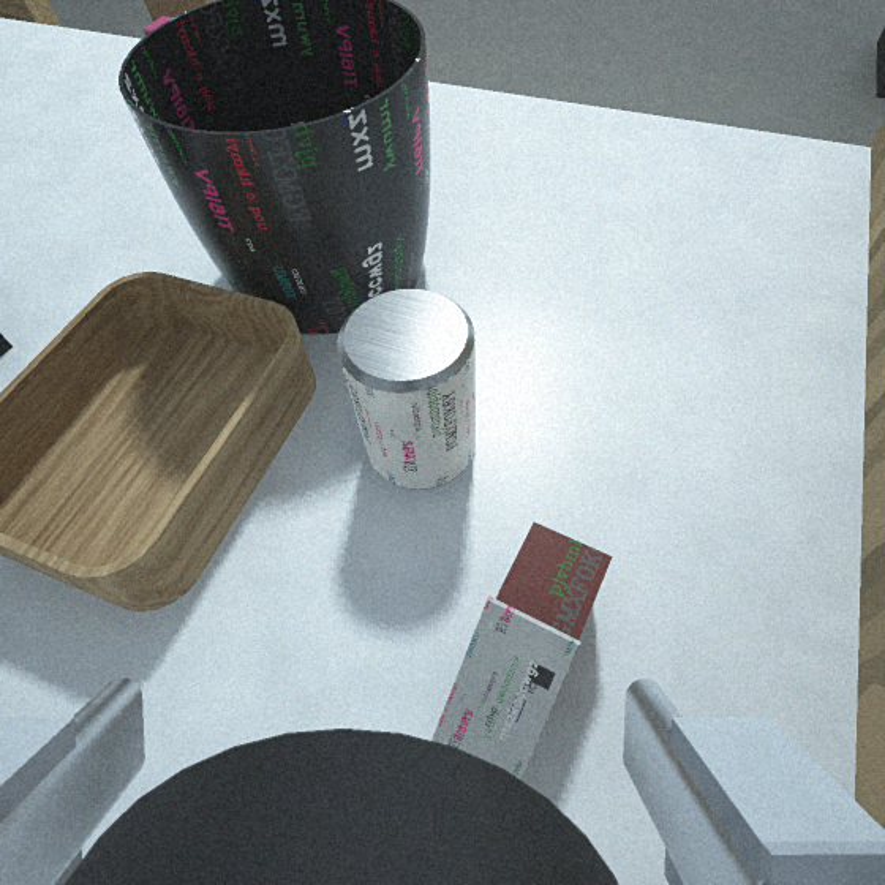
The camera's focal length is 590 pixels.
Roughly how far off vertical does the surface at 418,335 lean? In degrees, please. 90 deg.
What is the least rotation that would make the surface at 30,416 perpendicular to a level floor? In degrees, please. 0 deg.
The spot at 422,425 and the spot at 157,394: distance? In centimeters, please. 22.9 cm.
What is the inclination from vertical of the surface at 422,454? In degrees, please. 0 deg.
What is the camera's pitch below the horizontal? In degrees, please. 57 deg.
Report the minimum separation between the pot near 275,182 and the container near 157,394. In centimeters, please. 1.1 cm.
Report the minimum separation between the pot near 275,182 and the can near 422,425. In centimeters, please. 7.2 cm.
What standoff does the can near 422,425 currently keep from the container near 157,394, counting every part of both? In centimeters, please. 5.4 cm.
